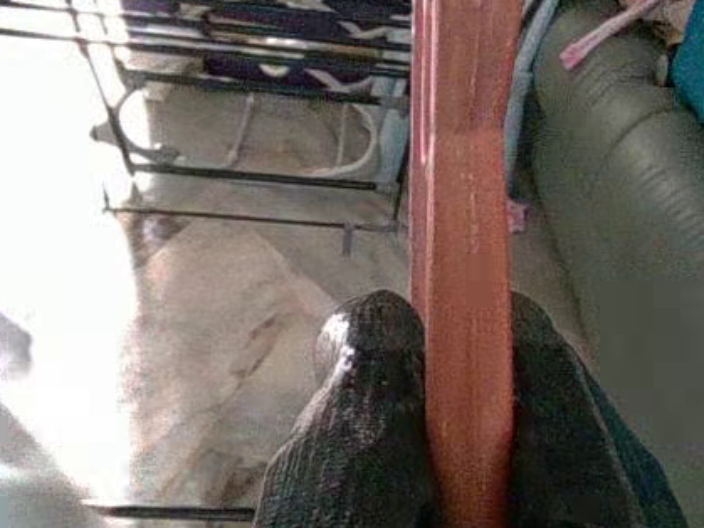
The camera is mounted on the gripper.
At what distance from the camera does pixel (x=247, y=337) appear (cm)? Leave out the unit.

105.7

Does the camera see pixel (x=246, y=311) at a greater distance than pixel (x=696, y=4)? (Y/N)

Y.

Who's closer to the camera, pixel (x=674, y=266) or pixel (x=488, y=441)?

pixel (x=488, y=441)

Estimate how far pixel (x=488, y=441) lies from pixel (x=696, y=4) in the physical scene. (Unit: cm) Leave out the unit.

100.6

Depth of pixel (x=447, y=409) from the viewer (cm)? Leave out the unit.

6.5

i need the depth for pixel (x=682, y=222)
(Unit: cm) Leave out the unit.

77.4

